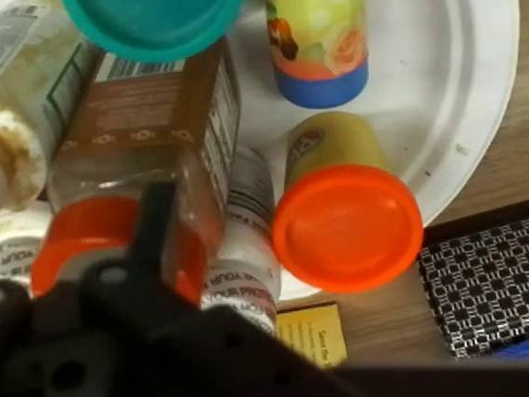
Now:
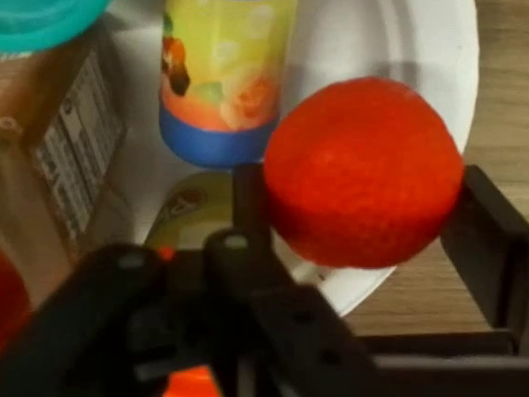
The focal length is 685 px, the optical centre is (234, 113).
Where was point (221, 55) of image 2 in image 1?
[317, 22]
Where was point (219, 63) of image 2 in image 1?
[317, 29]
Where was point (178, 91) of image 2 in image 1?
[290, 56]
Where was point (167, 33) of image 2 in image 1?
[272, 15]
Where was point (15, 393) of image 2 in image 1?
on the gripper
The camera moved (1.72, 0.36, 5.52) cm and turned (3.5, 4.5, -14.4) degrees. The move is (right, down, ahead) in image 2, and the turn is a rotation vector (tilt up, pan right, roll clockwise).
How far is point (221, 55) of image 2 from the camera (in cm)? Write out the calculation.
In image 1: (317, 22)
Lens distortion: small
Corrected for the turn = (317, 22) rotated by (-3.5, -4.5, 14.4) degrees = (278, 81)
Shift in x = 278 - 221 = 57 px
Pixels from centre = 278 - 234 = 44 px
Depth = (focal length * move right - pixels from centre * move ahead) / shift = (685 * 1.72 - 44 * 5.52) / 57 = (1178.2 - 242.88) / 57 = 935.32 / 57 = 16.4 cm
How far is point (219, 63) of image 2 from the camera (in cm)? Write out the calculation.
In image 1: (317, 29)
Lens distortion: small
Corrected for the turn = (317, 29) rotated by (-3.5, -4.5, 14.4) degrees = (276, 88)
Shift in x = 276 - 219 = 57 px
Pixels from centre = 276 - 234 = 42 px
Depth = (focal length * move right - pixels from centre * move ahead) / shift = (685 * 1.72 - 42 * 5.52) / 57 = (1178.2 - 231.84) / 57 = 946.36 / 57 = 16.6 cm
